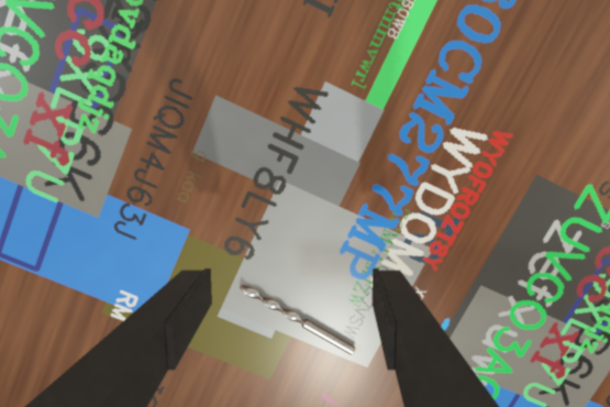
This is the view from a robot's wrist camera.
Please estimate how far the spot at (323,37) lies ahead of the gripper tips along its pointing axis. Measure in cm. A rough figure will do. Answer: About 3 cm
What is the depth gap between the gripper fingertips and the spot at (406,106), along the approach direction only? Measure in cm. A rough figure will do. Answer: About 3 cm
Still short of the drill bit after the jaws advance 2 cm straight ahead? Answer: Yes
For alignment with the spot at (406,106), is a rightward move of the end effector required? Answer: Yes
